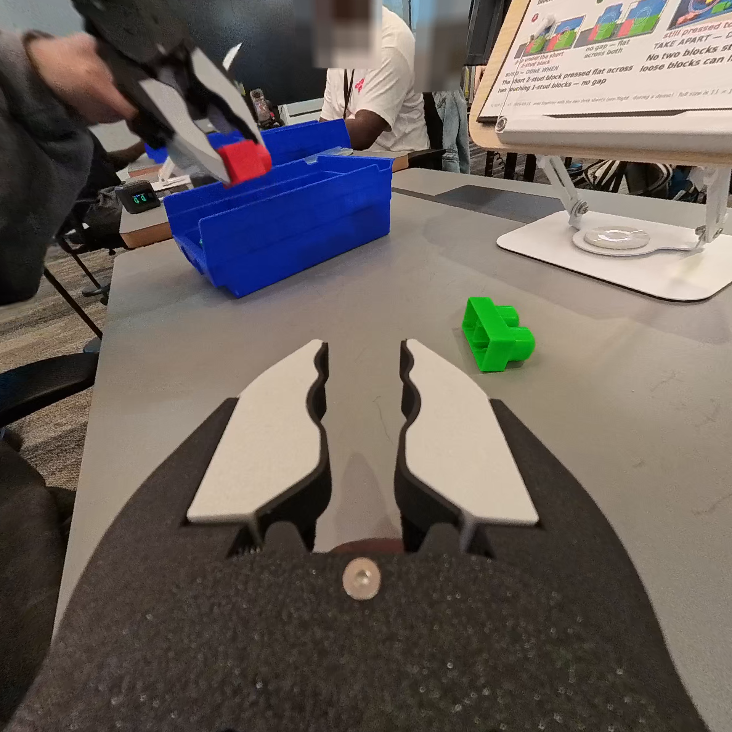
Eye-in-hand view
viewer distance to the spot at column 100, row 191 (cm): 179.8
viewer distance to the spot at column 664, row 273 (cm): 30.4
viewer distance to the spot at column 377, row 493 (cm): 18.4
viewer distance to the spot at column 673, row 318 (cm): 26.1
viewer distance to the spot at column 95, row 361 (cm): 36.9
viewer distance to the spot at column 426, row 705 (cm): 3.8
